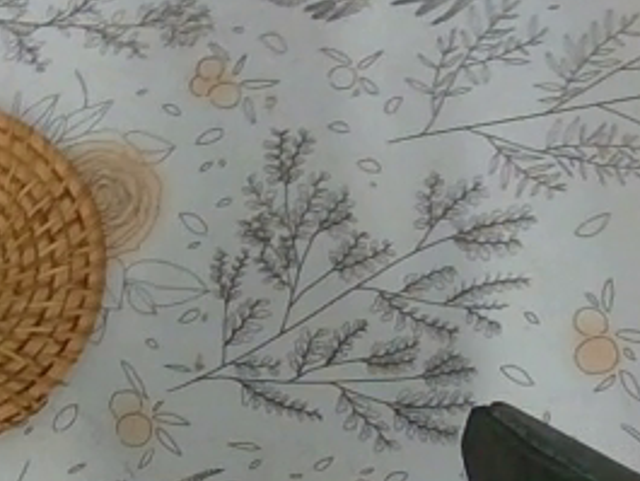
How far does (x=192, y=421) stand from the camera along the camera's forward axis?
0.278 m

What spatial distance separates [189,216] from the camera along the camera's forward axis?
0.290 metres

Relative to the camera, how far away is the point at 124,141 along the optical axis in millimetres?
294

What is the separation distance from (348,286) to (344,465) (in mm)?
53

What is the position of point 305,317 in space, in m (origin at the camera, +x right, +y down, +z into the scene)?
(-0.005, 0.024, 0.286)

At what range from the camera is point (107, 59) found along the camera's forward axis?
299mm

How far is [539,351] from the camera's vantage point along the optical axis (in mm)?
288

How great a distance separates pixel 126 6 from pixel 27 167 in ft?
0.202

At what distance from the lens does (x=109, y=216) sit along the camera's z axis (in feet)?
0.949

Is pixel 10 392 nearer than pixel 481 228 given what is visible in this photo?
Yes

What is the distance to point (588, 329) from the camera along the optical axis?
29.1 centimetres

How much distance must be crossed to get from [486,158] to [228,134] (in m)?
0.079

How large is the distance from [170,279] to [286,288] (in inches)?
1.39

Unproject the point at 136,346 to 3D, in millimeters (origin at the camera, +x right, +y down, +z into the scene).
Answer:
(-56, 32, 282)

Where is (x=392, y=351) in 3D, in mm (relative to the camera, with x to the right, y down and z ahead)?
(21, 33, 286)

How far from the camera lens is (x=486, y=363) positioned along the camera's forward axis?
287mm

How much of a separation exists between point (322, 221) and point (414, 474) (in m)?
0.080

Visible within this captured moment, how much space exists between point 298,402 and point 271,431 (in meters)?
0.012

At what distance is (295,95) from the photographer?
0.300m

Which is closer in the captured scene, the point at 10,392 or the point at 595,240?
the point at 10,392
